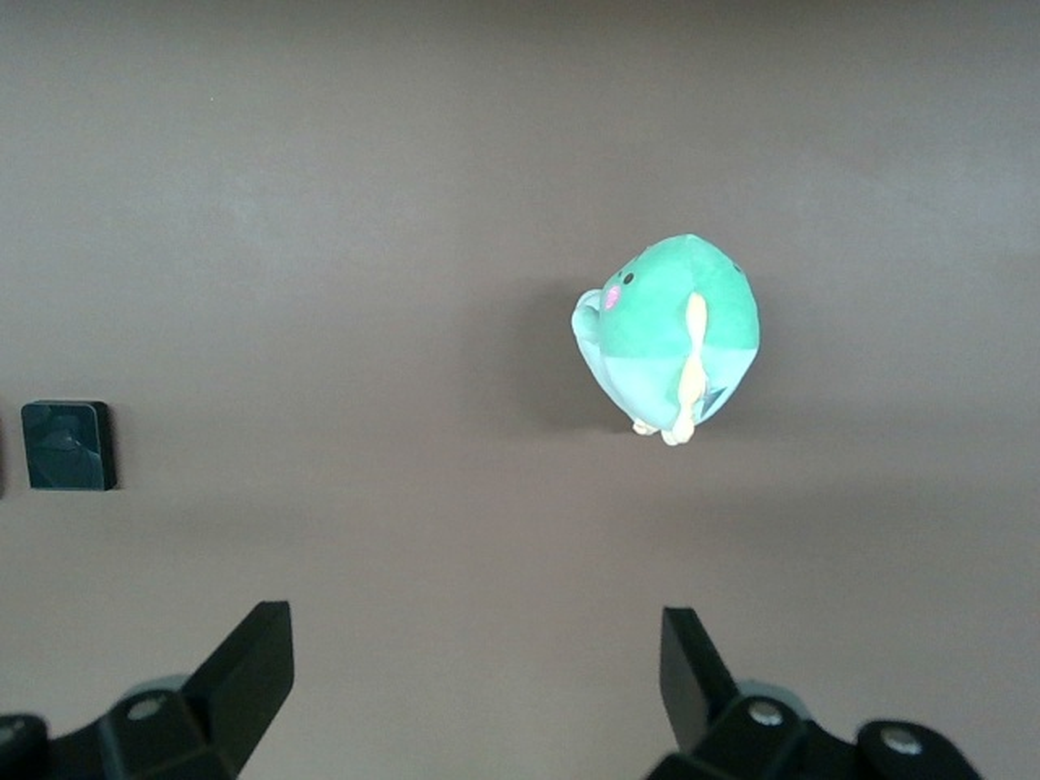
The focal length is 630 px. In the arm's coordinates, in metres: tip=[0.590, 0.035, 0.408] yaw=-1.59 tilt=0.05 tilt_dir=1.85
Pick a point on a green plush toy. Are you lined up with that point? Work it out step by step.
Green plush toy: pixel (667, 337)
Spot straight below the gripper: (528, 400)
Offset right in the picture ≈ 0.089 m
Offset up in the picture ≈ 0.064 m
Picture right, in the arm's axes = (cos(yaw), sin(yaw)) = (cos(-1.59), sin(-1.59)) = (-0.019, -1.000)
Picture up, in the arm's axes = (-sin(yaw), cos(yaw)) = (1.000, -0.019)
Move = offset right · picture right + offset up · picture up = 0.089 · (-0.019, -1.000) + 0.064 · (1.000, -0.019) = (0.062, -0.090) m
New position = tip + move = (0.590, 0.035) + (0.062, -0.090) = (0.652, -0.055) m
Distance to move = √(0.062² + (-0.090)²) = 0.109 m
Lined up (within 0.02 m)? 0.109 ≥ 0.02, so no
